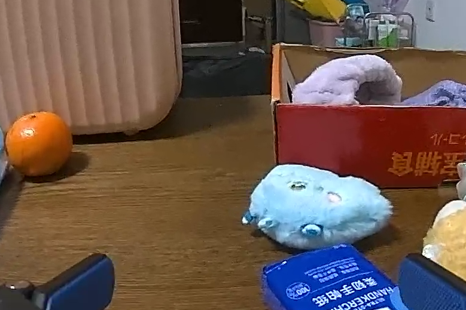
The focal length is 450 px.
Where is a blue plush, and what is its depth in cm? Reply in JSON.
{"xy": [308, 208], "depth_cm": 25.9}
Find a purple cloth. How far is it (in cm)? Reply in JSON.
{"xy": [447, 92], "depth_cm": 39.8}
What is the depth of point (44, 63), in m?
0.396
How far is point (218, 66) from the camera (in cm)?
123.9
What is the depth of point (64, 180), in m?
0.369
